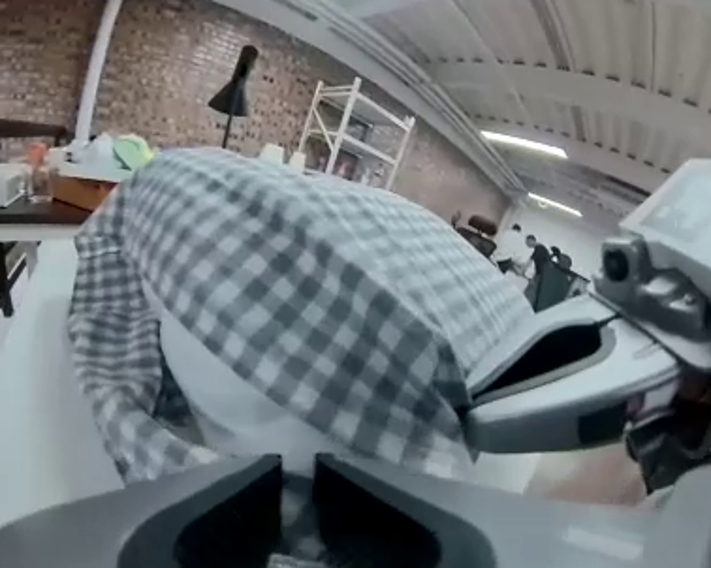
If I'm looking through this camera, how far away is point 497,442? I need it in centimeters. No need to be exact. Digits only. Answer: 12
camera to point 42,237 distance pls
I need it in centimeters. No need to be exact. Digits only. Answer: 41
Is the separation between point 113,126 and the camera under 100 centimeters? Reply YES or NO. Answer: NO
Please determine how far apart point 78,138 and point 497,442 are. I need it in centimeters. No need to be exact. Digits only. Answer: 291
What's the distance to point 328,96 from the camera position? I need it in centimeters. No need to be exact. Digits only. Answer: 280
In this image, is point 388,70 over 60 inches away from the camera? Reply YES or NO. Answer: YES
